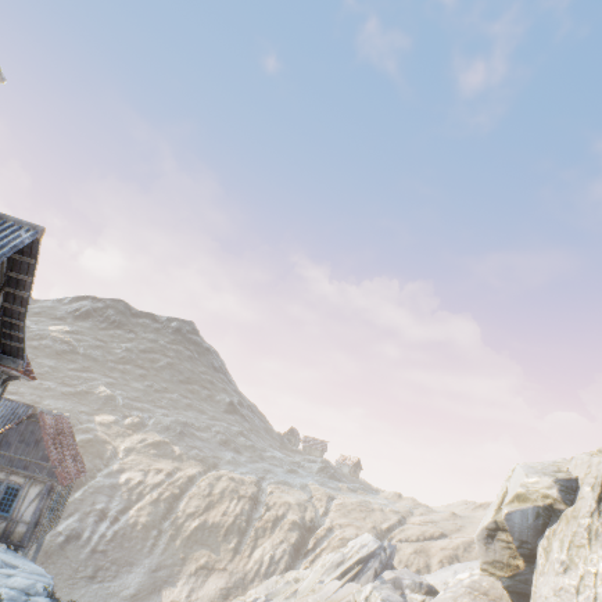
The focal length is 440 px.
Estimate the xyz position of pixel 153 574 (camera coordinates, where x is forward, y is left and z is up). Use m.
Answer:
(40.65, 14.17, -26.25)

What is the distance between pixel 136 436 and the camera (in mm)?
68502

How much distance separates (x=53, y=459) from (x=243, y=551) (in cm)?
3361

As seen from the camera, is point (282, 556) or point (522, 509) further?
point (282, 556)

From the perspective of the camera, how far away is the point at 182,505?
172ft

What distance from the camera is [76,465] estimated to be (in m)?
25.2

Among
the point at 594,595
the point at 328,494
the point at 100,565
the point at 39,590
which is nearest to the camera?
the point at 39,590

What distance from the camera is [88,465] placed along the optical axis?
53928 mm

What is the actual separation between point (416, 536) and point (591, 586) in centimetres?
3679

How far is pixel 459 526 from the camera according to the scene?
60864mm

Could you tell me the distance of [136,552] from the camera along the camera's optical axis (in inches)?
1680

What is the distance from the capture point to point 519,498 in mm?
30520

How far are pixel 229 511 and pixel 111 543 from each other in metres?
15.1

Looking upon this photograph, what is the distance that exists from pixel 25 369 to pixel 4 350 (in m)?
4.25

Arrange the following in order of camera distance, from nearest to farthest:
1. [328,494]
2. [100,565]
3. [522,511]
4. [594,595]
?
1. [594,595]
2. [522,511]
3. [100,565]
4. [328,494]

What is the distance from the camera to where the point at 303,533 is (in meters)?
52.8

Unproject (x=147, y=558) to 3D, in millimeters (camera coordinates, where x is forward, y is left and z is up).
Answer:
(42536, 15364, -25777)

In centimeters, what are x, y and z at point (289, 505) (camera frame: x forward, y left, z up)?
(5841, 172, -2771)

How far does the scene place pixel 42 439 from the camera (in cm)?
2099

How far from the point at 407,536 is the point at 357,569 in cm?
2048

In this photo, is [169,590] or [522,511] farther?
[169,590]

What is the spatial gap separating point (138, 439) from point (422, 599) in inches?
1941

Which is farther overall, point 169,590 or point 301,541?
point 301,541
